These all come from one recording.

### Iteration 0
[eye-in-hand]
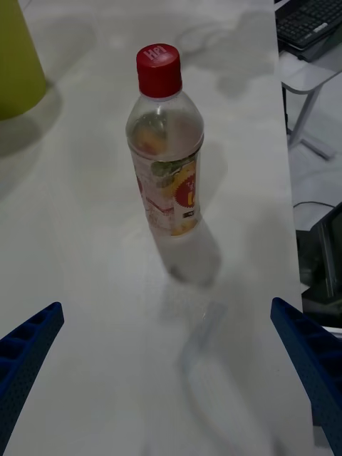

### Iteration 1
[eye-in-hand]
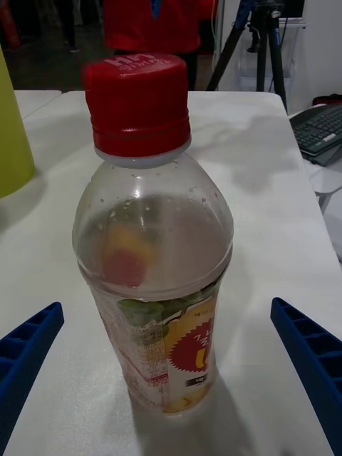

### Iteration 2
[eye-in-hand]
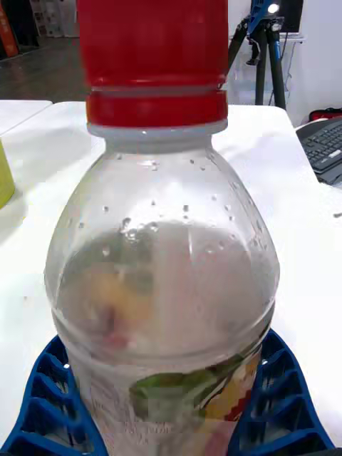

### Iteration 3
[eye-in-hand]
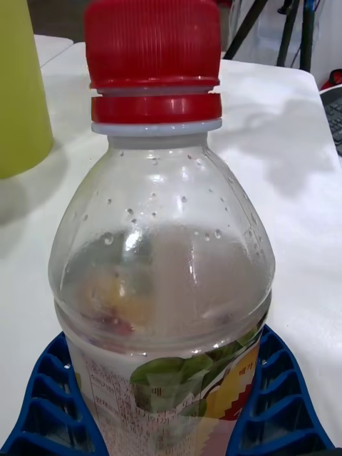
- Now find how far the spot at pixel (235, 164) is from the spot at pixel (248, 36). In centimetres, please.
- 202.8 cm
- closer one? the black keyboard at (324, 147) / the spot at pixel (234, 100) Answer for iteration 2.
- the black keyboard at (324, 147)
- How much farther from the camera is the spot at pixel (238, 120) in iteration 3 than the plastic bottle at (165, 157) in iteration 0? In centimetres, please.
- 27.1 cm
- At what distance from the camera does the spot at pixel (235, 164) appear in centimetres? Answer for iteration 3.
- 41.5 cm
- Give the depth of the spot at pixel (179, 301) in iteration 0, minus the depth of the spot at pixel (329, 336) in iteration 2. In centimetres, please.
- 9.3 cm
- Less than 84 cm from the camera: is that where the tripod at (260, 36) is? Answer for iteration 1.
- no
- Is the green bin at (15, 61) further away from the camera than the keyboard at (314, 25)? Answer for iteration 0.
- no
